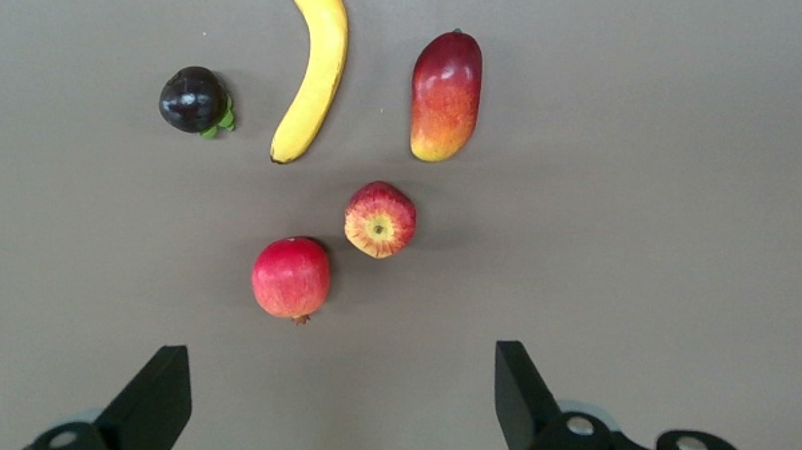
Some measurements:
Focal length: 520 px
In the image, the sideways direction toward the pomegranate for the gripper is left.
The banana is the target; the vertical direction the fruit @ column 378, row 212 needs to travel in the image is up.
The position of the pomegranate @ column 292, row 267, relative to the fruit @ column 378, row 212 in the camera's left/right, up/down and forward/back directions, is 81 millimeters left, 52 millimeters down and 7 millimeters forward.
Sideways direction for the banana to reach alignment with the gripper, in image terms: right.
